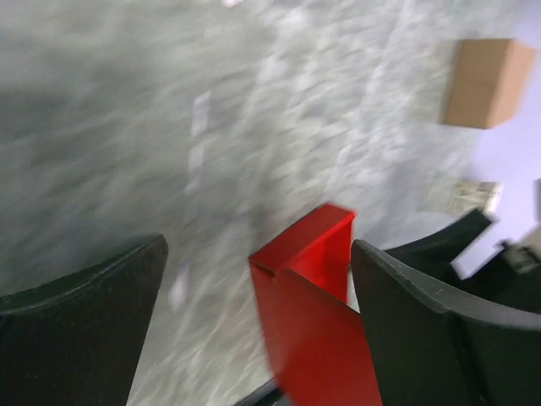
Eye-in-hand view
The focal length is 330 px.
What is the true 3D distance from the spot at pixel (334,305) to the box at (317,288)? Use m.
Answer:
~0.014 m
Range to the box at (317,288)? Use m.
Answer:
~0.176 m
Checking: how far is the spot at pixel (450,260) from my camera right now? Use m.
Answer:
~0.282 m
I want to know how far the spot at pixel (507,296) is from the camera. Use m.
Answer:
~0.229 m
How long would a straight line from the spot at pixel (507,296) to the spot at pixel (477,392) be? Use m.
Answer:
~0.213 m
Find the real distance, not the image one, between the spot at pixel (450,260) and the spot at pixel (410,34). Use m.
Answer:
~0.195 m
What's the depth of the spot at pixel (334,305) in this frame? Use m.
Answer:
~0.165 m
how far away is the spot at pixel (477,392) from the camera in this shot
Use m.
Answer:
~0.062 m
